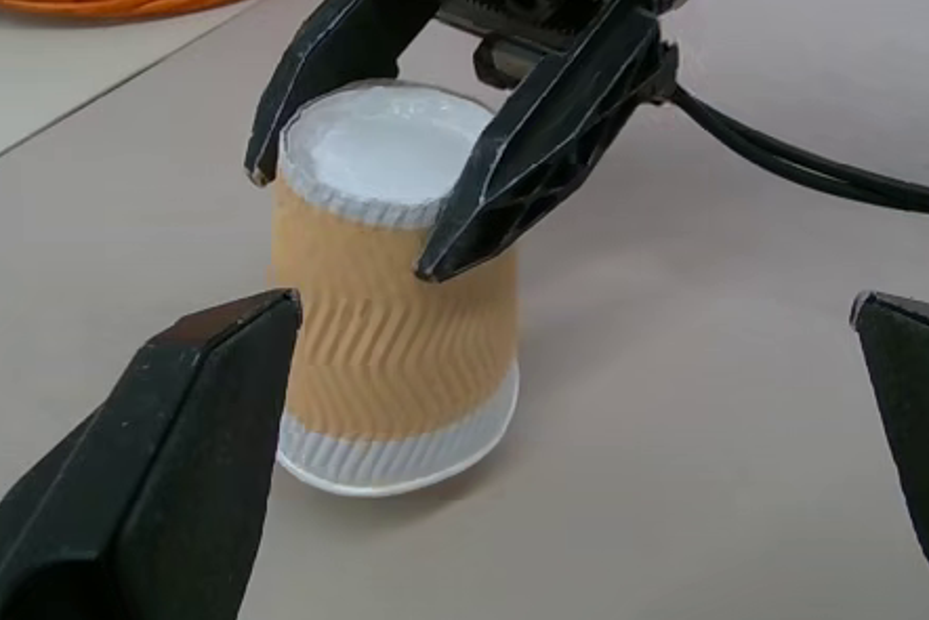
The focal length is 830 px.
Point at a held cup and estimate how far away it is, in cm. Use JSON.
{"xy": [391, 307], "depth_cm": 18.8}
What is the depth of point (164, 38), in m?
0.41
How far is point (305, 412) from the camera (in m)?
0.21
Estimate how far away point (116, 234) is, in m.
0.30
